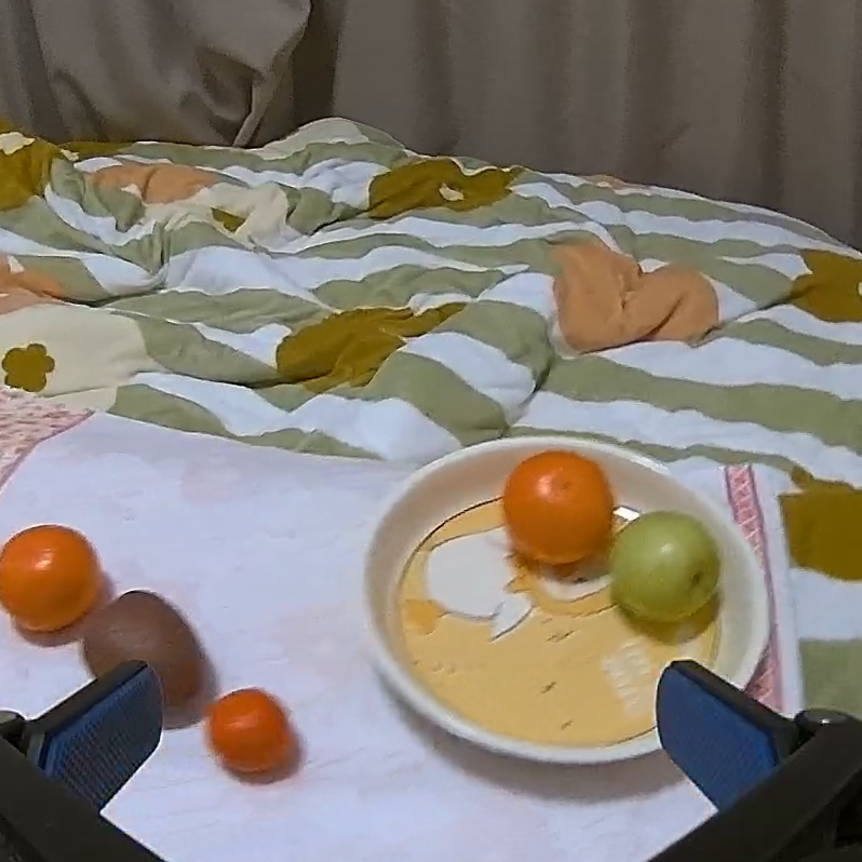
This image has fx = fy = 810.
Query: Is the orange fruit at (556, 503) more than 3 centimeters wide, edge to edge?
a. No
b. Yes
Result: b. Yes
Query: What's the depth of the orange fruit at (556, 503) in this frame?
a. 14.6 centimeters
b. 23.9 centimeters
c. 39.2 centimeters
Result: c. 39.2 centimeters
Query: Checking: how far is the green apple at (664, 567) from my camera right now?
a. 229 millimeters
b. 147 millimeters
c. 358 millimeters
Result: c. 358 millimeters
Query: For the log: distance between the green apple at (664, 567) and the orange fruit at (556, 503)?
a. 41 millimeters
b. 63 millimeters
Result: b. 63 millimeters
